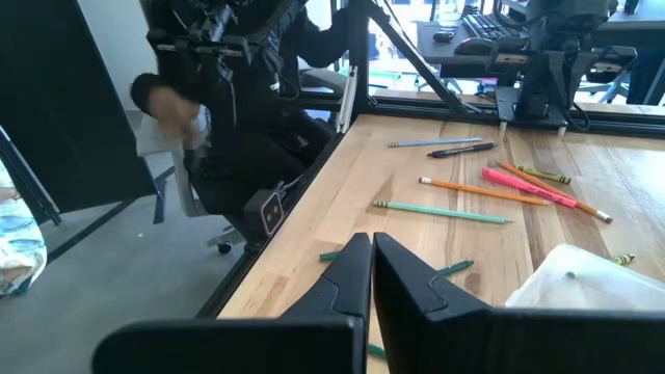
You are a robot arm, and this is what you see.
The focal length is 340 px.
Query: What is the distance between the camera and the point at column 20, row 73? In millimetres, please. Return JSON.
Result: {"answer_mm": 1213}
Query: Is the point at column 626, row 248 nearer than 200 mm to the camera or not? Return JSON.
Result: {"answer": false}
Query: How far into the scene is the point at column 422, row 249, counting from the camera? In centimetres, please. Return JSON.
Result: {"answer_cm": 42}
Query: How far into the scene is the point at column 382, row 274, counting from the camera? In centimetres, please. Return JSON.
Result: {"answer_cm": 8}
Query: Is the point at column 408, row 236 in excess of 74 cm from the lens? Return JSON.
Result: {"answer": false}
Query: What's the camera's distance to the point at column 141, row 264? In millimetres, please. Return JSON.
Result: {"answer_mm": 1427}
